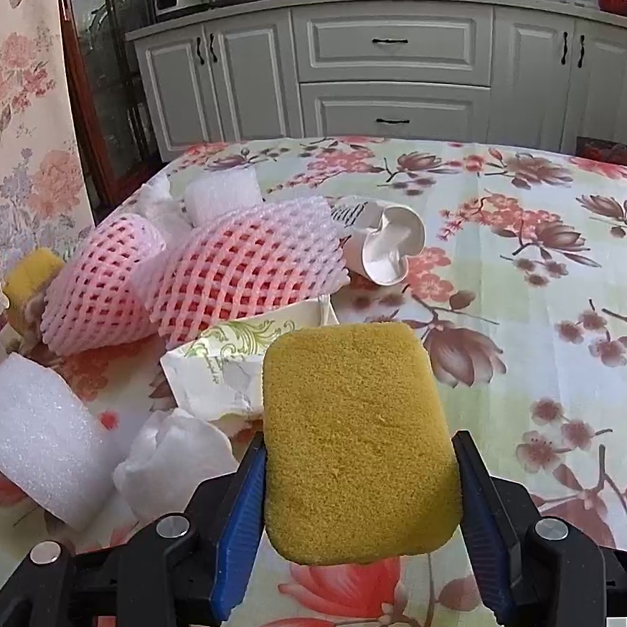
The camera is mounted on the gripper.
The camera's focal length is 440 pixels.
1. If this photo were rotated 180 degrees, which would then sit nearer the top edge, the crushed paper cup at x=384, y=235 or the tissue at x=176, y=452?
the tissue
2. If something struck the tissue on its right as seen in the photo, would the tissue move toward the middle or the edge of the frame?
the edge
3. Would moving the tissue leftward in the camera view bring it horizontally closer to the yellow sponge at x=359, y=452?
no
